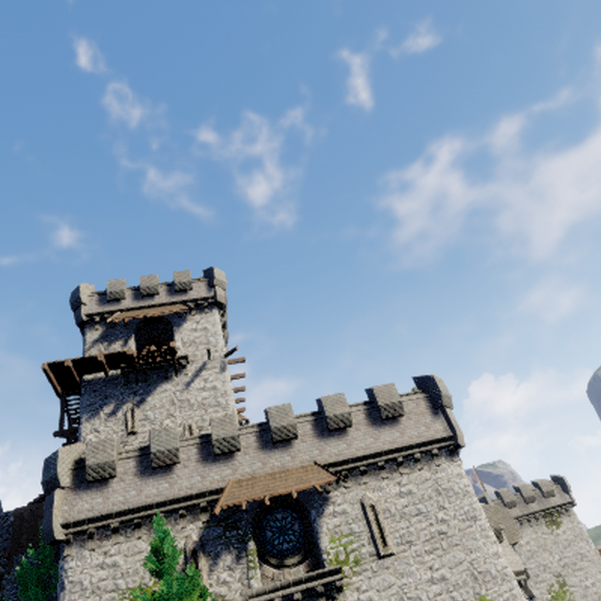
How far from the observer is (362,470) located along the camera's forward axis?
83.0 feet

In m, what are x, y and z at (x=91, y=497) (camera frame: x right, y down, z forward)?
(-9.79, 9.18, 23.13)

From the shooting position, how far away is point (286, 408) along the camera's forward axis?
2622 centimetres

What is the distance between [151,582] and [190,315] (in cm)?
1891

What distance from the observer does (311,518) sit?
23.9 m

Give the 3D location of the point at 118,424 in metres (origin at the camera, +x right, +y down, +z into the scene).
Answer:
(-11.70, 7.90, 31.38)

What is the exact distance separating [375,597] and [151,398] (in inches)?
707

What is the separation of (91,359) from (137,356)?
2940 mm

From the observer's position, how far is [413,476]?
2562 cm

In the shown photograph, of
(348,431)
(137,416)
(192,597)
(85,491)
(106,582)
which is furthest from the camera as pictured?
(137,416)

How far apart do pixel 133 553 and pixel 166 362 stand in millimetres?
13699

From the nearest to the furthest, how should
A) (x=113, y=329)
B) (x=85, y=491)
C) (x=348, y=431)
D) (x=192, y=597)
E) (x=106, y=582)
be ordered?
(x=192, y=597) → (x=106, y=582) → (x=85, y=491) → (x=348, y=431) → (x=113, y=329)

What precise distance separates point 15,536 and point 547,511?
53128mm

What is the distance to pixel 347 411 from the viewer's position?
86.7 ft

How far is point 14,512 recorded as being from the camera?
1367 inches

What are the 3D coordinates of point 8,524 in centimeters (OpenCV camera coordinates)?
(-2024, 1548, 3434)

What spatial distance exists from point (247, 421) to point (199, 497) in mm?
10759

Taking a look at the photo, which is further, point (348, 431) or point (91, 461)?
point (348, 431)

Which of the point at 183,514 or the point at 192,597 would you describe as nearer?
the point at 192,597

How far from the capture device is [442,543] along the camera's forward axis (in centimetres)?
2385

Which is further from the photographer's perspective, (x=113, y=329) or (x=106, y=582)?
(x=113, y=329)

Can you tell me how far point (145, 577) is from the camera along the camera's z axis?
71.6ft

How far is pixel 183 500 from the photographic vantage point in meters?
23.5
